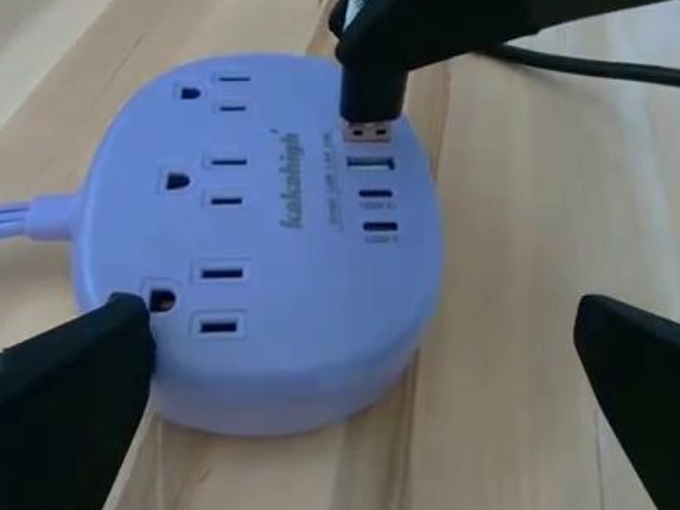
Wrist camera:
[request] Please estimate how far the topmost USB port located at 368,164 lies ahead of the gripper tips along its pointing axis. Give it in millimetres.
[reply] around 34 mm
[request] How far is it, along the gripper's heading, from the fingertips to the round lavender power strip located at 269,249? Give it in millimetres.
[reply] around 10 mm
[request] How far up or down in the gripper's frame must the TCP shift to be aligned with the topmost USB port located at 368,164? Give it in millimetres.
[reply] up: 23 mm
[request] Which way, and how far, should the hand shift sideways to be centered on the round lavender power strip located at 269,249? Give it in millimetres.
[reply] left: 22 mm
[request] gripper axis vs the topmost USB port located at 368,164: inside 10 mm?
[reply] no
